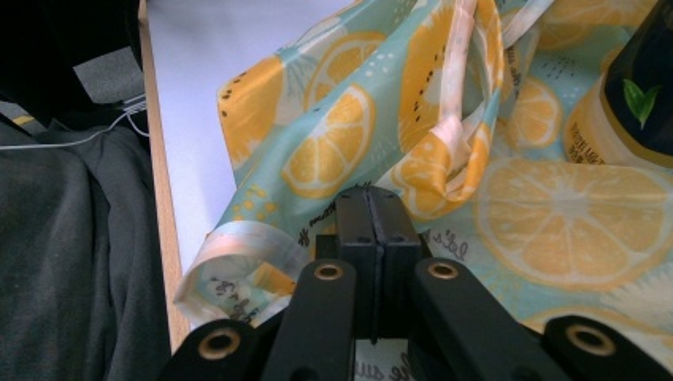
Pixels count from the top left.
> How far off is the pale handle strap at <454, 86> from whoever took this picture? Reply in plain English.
In this image, the depth of the pale handle strap at <454, 86> is roughly 12.7cm.
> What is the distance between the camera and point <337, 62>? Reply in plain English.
The camera sees point <337, 62> at a depth of 12.5cm.
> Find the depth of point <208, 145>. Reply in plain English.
Seen from the camera, point <208, 145> lies at a depth of 19.0cm.
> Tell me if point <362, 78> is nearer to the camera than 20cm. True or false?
True
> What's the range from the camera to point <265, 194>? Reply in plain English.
The z-distance from the camera to point <265, 194> is 10.3cm.
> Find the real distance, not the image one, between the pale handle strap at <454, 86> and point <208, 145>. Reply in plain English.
Going straight from the pale handle strap at <454, 86> to point <208, 145> covers 13.1cm.
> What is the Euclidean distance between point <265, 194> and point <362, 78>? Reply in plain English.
A string stretched from point <265, 194> to point <362, 78> would measure 4.6cm.
